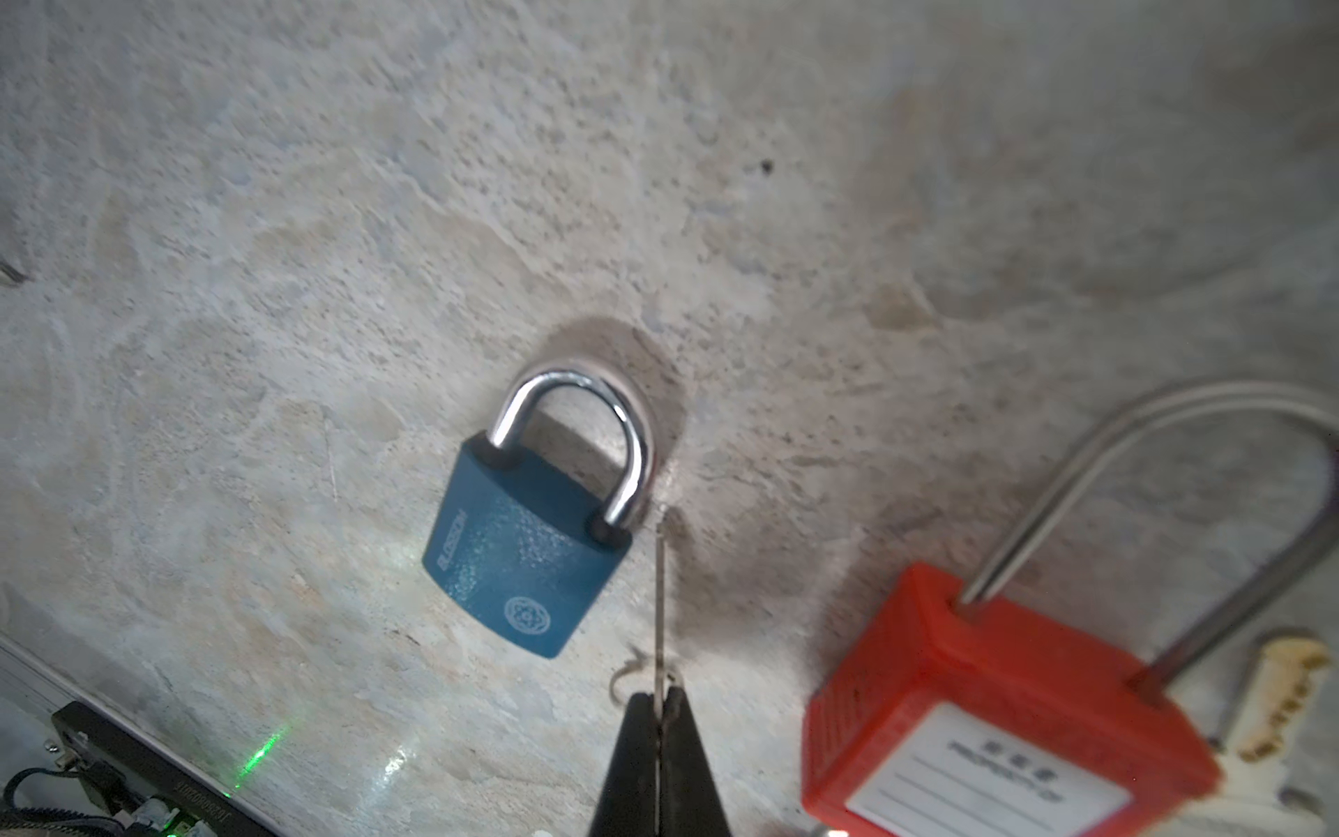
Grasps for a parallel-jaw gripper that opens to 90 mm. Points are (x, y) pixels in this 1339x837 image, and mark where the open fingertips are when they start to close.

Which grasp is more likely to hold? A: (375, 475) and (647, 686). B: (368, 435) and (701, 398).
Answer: A

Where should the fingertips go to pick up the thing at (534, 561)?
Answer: [[435, 412], [672, 585]]

